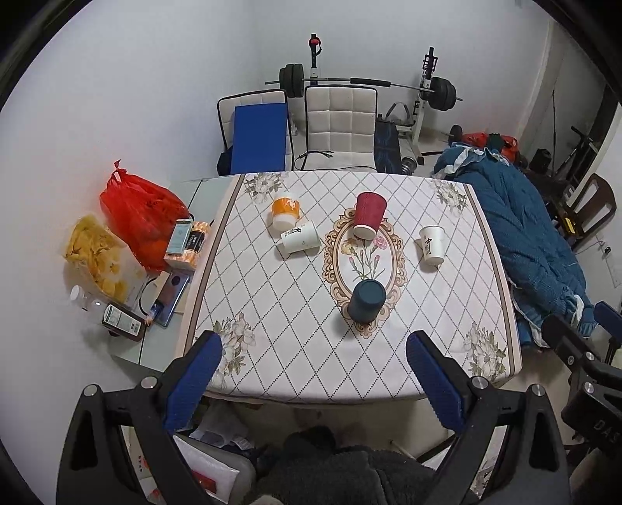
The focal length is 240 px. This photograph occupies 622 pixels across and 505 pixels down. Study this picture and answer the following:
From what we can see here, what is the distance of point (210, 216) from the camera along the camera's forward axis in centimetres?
72.1

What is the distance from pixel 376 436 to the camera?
940 mm

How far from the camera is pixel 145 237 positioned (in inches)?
22.02

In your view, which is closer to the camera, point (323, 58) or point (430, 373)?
point (430, 373)

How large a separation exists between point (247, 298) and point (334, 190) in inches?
16.98

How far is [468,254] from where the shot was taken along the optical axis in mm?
604

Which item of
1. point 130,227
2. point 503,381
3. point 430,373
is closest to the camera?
point 430,373

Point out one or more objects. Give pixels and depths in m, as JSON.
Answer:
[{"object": "table", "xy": [389, 373], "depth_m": 0.465}]

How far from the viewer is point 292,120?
6.932ft

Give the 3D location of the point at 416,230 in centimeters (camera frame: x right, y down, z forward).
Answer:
(30.6, -9.7, 65.1)

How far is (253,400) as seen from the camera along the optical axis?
0.485 metres

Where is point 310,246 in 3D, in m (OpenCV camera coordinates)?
(-0.005, -0.045, 0.597)

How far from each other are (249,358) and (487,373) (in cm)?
58.5

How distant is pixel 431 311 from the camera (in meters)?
0.530

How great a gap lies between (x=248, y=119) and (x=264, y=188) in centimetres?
66.0

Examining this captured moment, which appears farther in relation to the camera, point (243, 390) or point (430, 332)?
point (430, 332)

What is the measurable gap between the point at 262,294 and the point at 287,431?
83.9 centimetres

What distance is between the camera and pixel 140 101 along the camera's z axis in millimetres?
514
